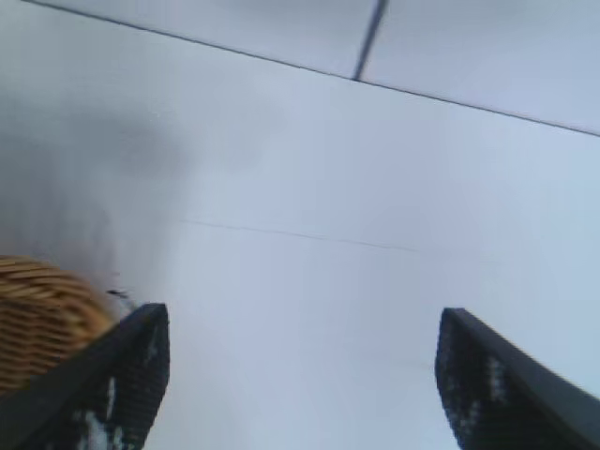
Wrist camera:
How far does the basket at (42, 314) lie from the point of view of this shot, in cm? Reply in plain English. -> From the viewpoint of this photo, the basket at (42, 314) is 30.2 cm away.
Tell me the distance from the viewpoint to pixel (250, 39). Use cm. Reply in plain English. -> The distance between the lens and pixel (250, 39) is 33.2 cm.
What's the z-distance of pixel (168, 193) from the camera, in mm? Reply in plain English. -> The range from the camera to pixel (168, 193) is 316 mm.
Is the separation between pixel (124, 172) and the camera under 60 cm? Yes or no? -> Yes
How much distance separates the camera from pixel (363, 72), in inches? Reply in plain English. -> Looking through the camera, pixel (363, 72) is about 13.0 in away.
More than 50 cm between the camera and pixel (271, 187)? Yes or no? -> No
